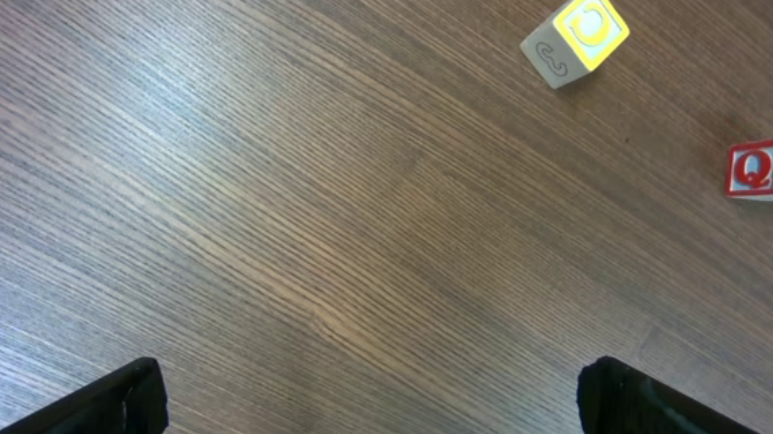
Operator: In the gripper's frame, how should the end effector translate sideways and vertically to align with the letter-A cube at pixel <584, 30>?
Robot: right: 9.3 cm, up: 6.5 cm
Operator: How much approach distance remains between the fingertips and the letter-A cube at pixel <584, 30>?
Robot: approx. 14.7 cm
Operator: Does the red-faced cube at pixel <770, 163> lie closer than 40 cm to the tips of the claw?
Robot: yep
